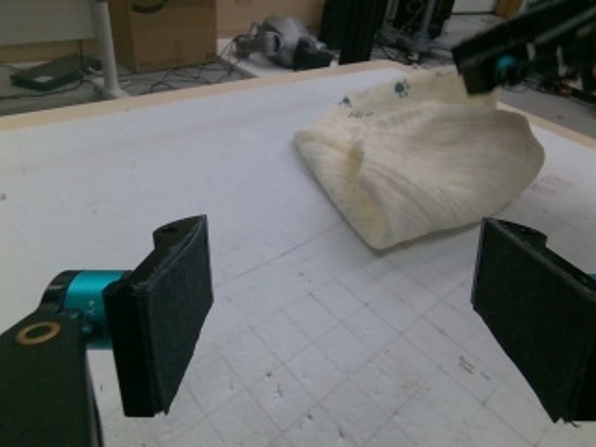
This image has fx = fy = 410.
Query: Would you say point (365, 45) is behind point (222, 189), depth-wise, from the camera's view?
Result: yes
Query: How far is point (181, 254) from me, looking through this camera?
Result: ~8.3 centimetres
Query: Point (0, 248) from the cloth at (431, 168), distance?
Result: ~27.2 centimetres
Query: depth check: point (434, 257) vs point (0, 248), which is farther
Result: point (434, 257)
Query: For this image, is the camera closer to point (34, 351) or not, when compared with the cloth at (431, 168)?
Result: yes
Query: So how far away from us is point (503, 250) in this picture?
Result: ~9.0 centimetres
